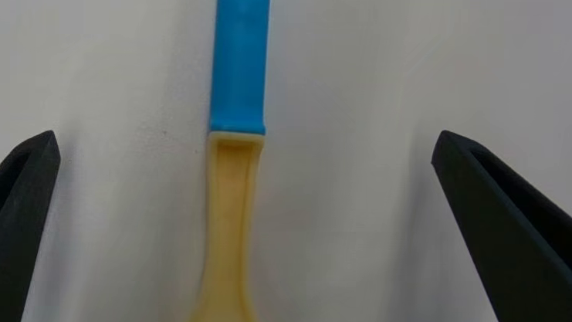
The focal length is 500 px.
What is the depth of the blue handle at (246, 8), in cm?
13.7
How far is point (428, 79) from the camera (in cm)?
14.7
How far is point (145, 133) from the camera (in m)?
0.143
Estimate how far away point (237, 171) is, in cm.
13.5
